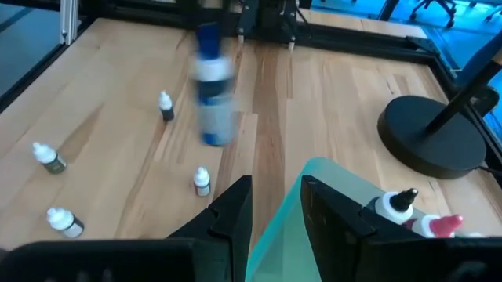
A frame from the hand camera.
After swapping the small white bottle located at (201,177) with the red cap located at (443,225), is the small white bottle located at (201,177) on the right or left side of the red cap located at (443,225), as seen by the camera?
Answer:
right
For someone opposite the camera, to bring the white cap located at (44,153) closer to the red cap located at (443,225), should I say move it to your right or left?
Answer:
left
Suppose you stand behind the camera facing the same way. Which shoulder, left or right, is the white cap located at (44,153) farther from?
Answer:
right
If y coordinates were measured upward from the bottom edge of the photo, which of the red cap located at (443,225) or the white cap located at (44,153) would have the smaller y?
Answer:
the red cap
